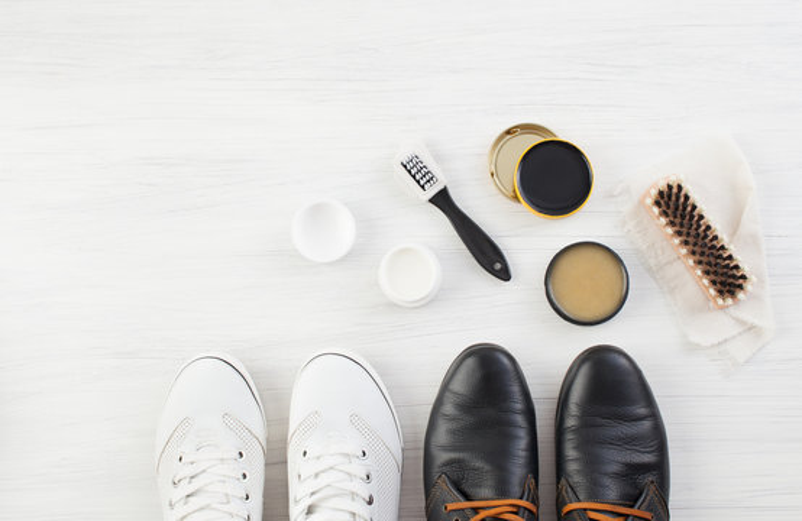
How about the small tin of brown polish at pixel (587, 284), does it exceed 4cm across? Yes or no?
yes
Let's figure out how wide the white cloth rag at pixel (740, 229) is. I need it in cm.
approx. 10.7cm
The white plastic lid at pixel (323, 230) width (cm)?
approx. 5.8cm
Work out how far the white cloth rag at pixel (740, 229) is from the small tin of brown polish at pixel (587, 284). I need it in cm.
approx. 14.7cm
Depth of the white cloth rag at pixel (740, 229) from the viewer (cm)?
approx. 84.6cm
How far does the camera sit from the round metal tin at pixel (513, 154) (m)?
approx. 0.859m
